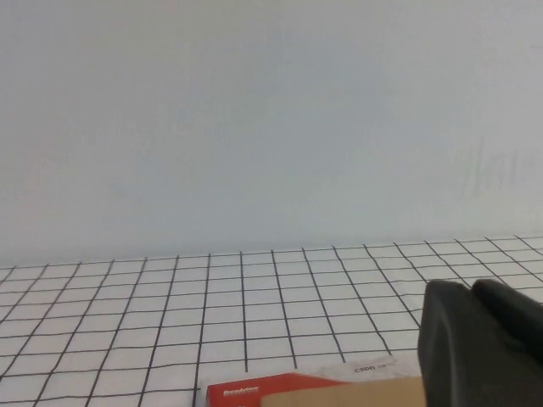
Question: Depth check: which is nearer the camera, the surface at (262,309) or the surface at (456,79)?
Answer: The surface at (262,309).

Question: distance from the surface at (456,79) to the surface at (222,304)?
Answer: 44.5 cm.

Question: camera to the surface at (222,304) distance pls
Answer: 63.1 cm.

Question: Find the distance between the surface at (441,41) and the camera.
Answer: 70.1 cm.

